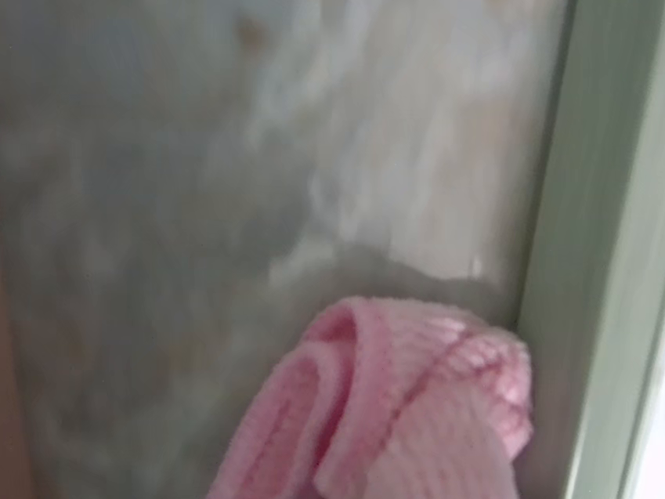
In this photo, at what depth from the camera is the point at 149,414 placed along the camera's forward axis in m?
0.088

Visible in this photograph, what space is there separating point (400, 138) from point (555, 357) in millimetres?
44

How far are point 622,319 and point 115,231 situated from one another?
0.078 metres

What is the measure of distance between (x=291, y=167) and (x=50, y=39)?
0.033m

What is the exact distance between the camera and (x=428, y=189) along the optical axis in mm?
87

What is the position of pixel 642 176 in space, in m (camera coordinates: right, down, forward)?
(0.048, -0.010, 0.074)

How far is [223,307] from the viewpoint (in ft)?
0.282

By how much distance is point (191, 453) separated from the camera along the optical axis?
9.1 centimetres

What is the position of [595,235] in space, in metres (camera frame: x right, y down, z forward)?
(0.043, -0.002, 0.079)

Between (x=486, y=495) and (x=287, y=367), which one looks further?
(x=287, y=367)

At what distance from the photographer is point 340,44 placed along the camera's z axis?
79 mm

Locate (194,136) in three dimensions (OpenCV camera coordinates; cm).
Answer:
(-1.9, -1.5, 7.9)

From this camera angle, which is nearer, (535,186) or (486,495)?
(486,495)

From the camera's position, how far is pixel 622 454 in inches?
3.43

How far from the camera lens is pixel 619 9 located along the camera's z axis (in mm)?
74

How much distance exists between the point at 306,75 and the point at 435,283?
3.9cm

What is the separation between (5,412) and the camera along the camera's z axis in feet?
0.263

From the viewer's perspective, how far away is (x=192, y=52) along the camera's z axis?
0.076 metres

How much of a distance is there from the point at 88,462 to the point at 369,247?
0.052 m

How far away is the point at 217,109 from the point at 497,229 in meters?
0.050
